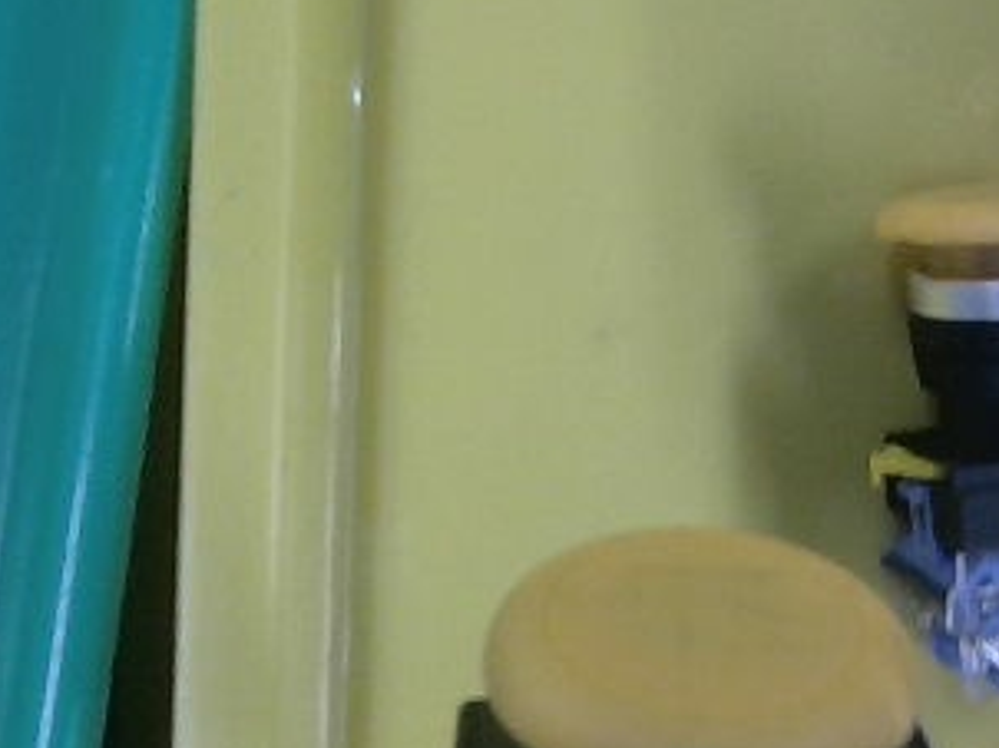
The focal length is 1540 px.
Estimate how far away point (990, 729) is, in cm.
27.0
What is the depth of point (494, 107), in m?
0.253
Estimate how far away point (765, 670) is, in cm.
14.4
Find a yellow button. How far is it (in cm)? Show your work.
Pixel: (712, 676)
Opposite edges: (487, 683), (914, 683)
Size in pixels = 914 - 487 = 427 px
Physical size ≈ 4.0 cm
Depth = focal length * physical size / size in pixels = 1540 * 4.0 / 427 = 14.4 cm
